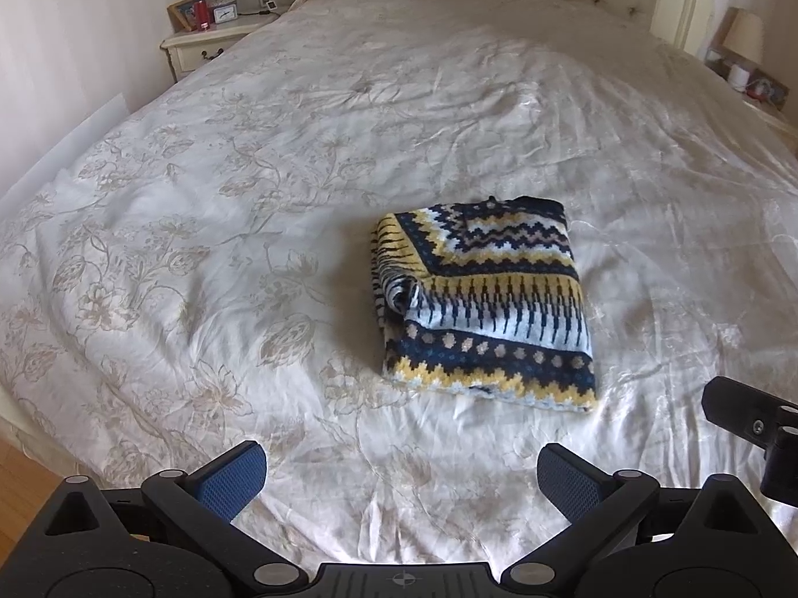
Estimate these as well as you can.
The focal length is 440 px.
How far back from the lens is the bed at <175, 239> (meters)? around 0.478 m
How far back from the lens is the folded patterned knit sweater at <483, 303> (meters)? around 0.392 m
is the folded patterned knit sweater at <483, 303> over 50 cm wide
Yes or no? no
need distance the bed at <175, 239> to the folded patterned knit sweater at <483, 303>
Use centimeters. around 38.3 cm
